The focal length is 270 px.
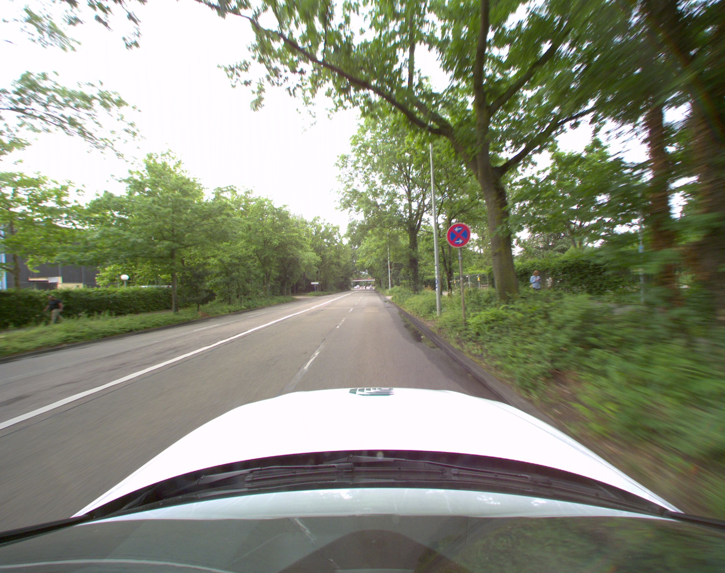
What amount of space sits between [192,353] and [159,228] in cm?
1172

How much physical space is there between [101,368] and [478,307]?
8813 millimetres

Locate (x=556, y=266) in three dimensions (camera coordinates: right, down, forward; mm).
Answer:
(10820, -1037, 15516)

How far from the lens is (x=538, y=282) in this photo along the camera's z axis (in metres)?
13.9

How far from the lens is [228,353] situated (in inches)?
241

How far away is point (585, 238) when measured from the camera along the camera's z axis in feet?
11.2

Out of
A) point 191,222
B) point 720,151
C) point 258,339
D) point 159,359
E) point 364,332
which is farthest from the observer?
point 191,222

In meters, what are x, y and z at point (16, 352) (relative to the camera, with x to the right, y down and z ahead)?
(-10.41, 1.97, 8.06)

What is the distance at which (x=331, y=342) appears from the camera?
23.7ft

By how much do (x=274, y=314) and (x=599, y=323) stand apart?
50.4ft

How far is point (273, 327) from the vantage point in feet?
33.2

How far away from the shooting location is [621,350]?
131 inches

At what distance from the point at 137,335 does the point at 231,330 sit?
431cm

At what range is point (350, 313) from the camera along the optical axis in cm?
1461

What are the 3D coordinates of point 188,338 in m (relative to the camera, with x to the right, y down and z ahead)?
(-5.74, 1.70, 8.69)

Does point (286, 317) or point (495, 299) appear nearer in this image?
point (495, 299)

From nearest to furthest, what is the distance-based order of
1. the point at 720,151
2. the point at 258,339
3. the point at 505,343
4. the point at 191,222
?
the point at 720,151
the point at 505,343
the point at 258,339
the point at 191,222

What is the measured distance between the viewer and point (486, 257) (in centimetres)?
3762

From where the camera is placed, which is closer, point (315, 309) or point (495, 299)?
point (495, 299)

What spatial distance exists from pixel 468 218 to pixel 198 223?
14826 mm

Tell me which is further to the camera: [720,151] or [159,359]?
[159,359]

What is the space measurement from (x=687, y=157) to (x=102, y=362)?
10.1 meters

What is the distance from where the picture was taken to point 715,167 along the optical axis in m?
3.00
